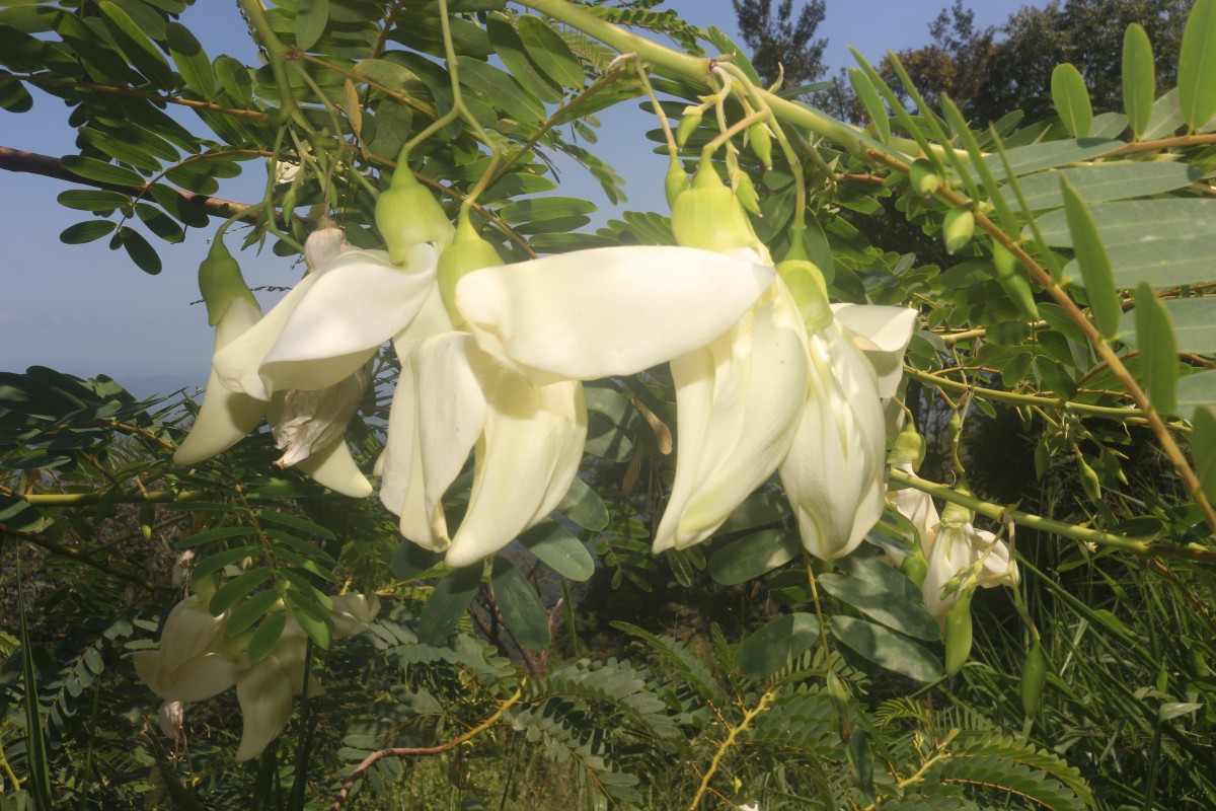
Estimate the physical length of the green leaflet at pixel (1092, 262) from the picture. A rough figure will do. Don't use digits. Four centimetres
Along the viewing direction, how far away is the green leaflet at pixel (1092, 262)? A rough figure will do. Don't use digits. Twenty-six centimetres
How long is the large white petal at pixel (607, 306) at its longest point? A rough figure will do. Don't use digits. Seven centimetres
Please give distance of the green leaflet at pixel (1092, 262) from the large white petal at pixel (607, 306). A rough figure will do. Don't use digits. Eleven centimetres
